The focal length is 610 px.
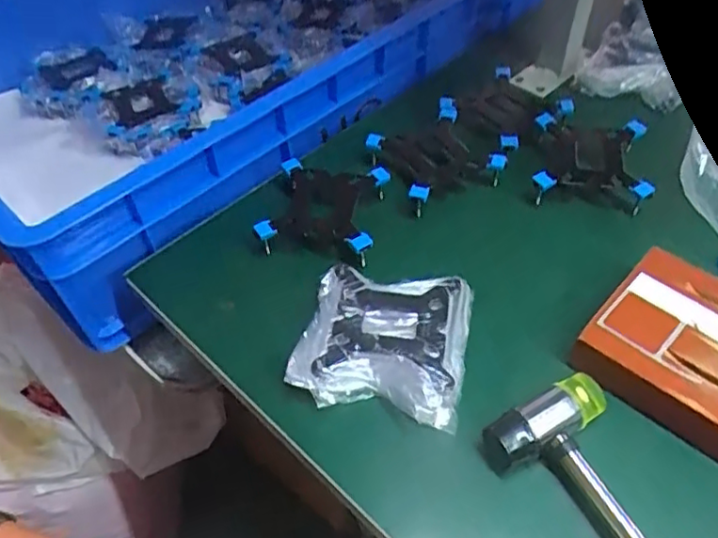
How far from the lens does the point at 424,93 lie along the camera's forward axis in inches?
22.84

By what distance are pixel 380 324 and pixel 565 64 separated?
36.7 centimetres

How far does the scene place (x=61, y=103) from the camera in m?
0.62

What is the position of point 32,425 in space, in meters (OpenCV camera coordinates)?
(-0.410, 0.197, 0.767)

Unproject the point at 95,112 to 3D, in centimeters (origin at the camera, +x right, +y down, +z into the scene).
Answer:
(-27.1, -16.1, 62.8)

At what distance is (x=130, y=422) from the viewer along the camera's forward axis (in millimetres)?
744

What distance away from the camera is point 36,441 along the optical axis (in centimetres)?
77.4

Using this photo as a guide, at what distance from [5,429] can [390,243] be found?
0.59m

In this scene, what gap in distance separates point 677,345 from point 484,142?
0.878 feet

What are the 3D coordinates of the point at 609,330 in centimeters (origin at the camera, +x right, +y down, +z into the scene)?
(15.5, 3.8, 37.9)

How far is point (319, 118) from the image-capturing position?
22.19 inches

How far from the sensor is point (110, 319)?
501 mm

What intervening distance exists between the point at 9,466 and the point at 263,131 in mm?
589

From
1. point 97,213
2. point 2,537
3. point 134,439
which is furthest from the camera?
point 134,439

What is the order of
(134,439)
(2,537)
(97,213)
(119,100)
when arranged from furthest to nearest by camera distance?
(134,439)
(119,100)
(97,213)
(2,537)

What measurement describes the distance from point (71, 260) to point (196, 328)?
0.10 meters

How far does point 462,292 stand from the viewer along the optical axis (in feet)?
1.37

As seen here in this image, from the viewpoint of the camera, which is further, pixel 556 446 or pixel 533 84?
pixel 533 84

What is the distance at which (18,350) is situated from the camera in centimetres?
73.1

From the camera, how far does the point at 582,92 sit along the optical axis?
1.941 ft

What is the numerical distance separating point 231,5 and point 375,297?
0.56m

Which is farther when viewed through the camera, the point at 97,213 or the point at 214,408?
the point at 214,408
